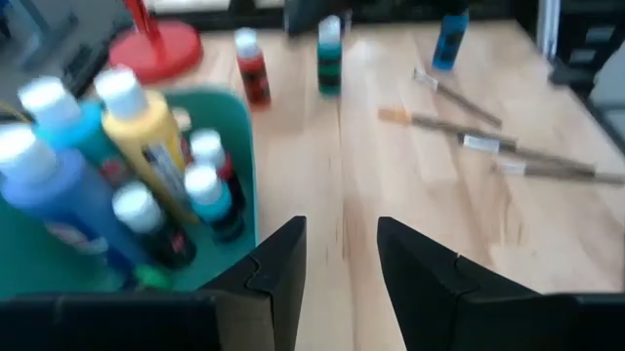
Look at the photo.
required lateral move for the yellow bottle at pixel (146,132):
left
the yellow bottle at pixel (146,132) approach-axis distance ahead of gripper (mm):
131
